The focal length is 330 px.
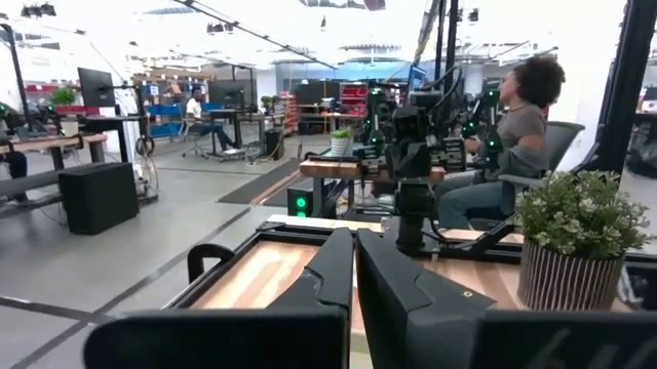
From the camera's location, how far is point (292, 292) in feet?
0.211

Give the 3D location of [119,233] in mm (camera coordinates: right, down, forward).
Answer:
(-1884, 411, 2940)

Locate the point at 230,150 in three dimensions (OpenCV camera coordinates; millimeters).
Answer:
(-1743, -645, 5775)

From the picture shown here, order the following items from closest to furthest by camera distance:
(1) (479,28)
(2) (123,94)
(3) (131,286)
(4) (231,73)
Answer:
(3) (131,286)
(2) (123,94)
(1) (479,28)
(4) (231,73)

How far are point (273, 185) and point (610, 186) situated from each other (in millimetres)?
3982

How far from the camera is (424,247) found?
737 millimetres

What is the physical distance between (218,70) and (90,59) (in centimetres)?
184.9

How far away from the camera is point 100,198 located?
287.7 cm

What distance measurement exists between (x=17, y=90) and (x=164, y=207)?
1.691 meters

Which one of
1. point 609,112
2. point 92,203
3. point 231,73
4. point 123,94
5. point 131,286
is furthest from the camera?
point 231,73

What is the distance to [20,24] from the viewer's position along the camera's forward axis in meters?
3.834

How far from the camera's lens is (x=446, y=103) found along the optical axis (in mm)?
641

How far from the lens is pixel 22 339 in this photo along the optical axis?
1.662 m

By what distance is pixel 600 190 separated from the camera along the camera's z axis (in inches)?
19.24

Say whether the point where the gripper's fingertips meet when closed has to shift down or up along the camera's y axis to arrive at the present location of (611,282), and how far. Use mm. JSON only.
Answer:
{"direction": "down", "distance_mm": 123}

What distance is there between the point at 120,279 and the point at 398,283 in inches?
103.77

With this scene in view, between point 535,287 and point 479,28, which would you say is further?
point 479,28

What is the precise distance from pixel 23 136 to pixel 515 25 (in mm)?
5675

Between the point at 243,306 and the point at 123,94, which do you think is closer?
the point at 243,306

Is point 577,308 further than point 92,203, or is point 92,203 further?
point 92,203

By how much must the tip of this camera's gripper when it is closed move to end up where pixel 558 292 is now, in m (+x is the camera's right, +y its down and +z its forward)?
(0.344, 0.145, 0.401)

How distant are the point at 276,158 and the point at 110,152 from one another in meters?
2.542

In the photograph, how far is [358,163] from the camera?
1.809 m

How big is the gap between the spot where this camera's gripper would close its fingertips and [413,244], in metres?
0.669

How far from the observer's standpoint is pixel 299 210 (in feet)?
8.455

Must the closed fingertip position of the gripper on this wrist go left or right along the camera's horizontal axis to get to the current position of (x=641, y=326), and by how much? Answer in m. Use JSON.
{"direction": "right", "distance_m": 0.024}

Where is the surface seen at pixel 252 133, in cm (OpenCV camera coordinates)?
(-141.0, -95.9, 595.5)
